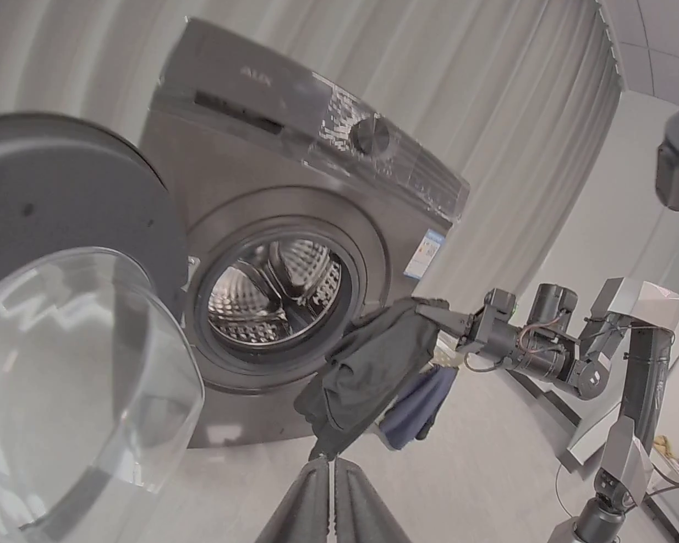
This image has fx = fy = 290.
Input: Please determine whether the surface at (433,415) is closer to the camera than the surface at (128,234).
Output: no
Input: Please determine whether the surface at (194,201) is closer to the camera than the surface at (521,479).
Output: yes
Input: Please determine whether the surface at (181,488) is closer to the camera than the surface at (307,84).
Output: no
